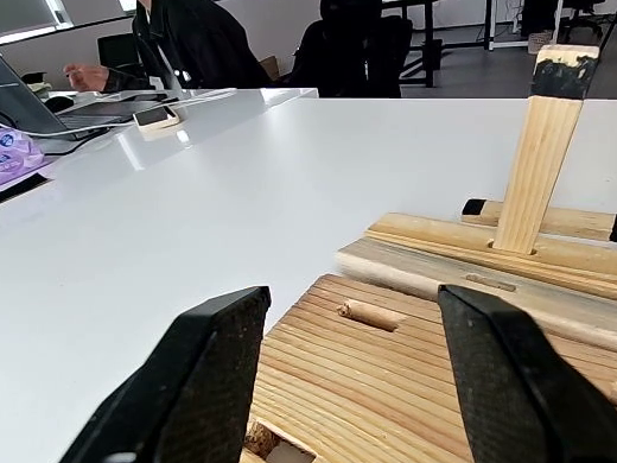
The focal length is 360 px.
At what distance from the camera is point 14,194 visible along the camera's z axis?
65.4cm

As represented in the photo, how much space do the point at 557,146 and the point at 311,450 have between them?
8.09 inches

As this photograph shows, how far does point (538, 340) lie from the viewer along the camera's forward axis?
0.060 m

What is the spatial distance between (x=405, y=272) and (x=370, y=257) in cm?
3.1

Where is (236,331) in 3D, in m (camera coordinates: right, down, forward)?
(-0.016, 0.022, 0.078)

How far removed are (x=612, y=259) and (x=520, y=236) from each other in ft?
0.183

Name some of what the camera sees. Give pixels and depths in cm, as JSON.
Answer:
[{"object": "short stick", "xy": [542, 141], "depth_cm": 20.1}]

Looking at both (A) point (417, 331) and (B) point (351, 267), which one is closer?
(A) point (417, 331)

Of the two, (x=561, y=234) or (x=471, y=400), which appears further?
(x=561, y=234)

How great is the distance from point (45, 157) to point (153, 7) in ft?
1.961

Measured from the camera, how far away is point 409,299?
0.218m

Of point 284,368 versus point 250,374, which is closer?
point 250,374

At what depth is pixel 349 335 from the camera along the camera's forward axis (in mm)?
199

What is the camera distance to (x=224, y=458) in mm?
66

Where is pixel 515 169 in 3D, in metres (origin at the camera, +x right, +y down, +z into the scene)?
(0.128, -0.038, 0.217)

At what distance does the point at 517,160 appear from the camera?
21.4 cm

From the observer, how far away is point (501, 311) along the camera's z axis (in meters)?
0.068

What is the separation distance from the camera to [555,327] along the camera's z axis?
17.9 cm
